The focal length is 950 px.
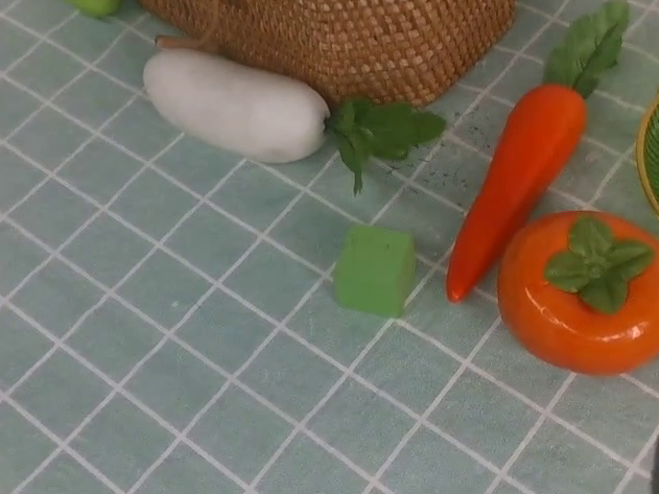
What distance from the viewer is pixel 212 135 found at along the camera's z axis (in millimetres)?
588

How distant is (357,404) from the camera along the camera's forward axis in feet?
1.596

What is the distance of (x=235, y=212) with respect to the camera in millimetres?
567

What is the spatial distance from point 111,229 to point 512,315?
9.85 inches

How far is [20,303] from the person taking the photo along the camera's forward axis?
1.801 ft

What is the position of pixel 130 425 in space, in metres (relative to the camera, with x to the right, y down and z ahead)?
(-0.104, 0.094, 0.496)

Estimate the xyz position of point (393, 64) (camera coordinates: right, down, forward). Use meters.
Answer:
(0.037, -0.106, 0.551)

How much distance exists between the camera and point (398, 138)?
553mm

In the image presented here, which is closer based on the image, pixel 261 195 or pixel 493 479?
pixel 493 479

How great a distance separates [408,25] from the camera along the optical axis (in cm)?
52.7

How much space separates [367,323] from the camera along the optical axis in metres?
0.513

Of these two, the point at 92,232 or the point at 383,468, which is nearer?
the point at 383,468

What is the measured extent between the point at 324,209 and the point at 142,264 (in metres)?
0.111

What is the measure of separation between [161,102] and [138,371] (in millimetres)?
178

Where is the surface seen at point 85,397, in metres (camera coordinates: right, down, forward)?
(-0.131, 0.081, 0.508)

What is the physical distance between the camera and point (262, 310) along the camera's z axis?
526 millimetres

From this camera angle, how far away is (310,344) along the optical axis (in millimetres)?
510

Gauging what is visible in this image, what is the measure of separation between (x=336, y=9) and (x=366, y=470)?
9.51 inches

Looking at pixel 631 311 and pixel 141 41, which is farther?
pixel 141 41

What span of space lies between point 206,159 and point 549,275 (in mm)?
242

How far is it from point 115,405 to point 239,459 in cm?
7.6
